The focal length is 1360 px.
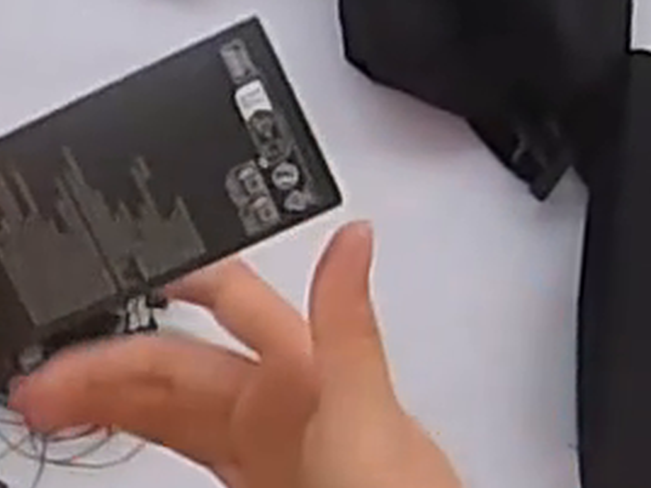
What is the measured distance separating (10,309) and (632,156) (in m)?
0.335

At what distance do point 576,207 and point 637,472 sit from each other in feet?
0.367

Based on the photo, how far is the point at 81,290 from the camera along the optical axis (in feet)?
1.054

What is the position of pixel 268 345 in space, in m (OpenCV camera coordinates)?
(-0.016, 0.028, 0.383)

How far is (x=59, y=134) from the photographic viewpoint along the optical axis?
0.310 meters

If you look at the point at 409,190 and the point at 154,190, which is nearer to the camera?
the point at 154,190

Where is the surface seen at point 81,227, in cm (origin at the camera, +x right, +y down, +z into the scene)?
(-5.7, -0.4, 31.7)

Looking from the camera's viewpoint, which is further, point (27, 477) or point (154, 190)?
point (27, 477)

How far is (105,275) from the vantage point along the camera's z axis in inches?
12.63

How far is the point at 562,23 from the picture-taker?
1.925ft

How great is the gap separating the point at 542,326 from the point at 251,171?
1.013 ft

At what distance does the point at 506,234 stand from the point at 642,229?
58mm

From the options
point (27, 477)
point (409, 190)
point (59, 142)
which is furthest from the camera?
point (409, 190)

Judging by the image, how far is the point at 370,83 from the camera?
0.614 meters

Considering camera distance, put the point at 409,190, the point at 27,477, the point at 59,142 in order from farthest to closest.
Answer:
1. the point at 409,190
2. the point at 27,477
3. the point at 59,142

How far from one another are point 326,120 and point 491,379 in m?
0.135

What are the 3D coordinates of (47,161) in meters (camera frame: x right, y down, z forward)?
(-0.065, -0.019, 0.311)

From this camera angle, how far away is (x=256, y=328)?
15.11 inches

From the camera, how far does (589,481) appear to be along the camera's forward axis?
1.928 feet

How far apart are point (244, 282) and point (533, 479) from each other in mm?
254

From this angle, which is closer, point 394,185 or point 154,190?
point 154,190

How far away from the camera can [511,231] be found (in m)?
0.608

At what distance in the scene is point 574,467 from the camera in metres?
0.592
